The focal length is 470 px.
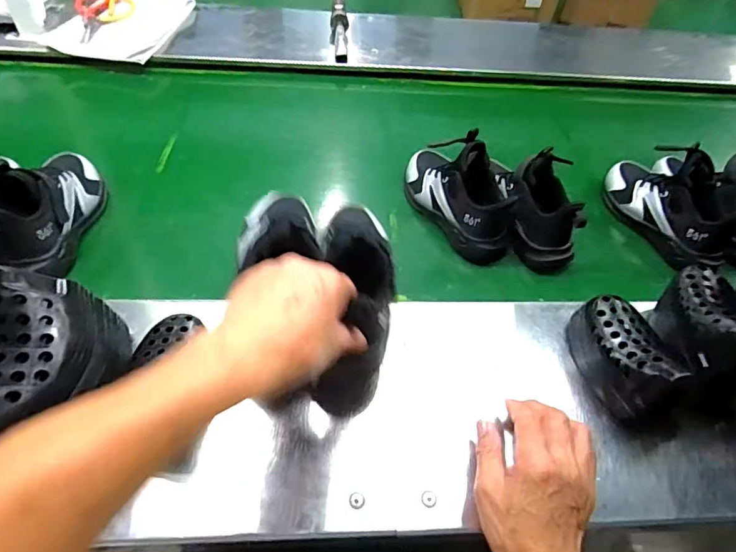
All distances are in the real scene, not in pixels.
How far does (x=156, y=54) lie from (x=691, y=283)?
91.2 cm

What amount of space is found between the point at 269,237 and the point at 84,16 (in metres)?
0.819

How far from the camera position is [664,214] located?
623 mm

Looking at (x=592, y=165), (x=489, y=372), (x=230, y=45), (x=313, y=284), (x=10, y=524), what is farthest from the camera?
(x=230, y=45)

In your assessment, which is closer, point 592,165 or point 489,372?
point 489,372

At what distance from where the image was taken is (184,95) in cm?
80.3

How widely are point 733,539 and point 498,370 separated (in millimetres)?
560

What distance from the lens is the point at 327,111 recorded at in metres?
0.797

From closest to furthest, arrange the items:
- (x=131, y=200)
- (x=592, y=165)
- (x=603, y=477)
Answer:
(x=603, y=477) < (x=131, y=200) < (x=592, y=165)

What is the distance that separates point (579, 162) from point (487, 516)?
1.986 feet

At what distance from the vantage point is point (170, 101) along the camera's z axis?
79.5 cm

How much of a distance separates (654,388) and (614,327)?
0.065 meters

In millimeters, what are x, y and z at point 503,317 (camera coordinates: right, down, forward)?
(164, 50, 566)

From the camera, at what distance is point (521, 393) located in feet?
1.763

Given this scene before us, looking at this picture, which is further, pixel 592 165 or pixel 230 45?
pixel 230 45

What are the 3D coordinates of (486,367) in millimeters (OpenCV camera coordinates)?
(144, 110, 567)

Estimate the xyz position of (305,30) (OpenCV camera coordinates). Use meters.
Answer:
(-0.136, -0.532, 1.017)

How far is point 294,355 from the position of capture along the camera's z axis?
0.936ft

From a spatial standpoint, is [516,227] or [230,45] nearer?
[516,227]

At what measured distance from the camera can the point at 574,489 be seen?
352mm

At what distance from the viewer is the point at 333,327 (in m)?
0.324

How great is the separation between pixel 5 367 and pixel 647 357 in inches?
20.55

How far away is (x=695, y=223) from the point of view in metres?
0.611
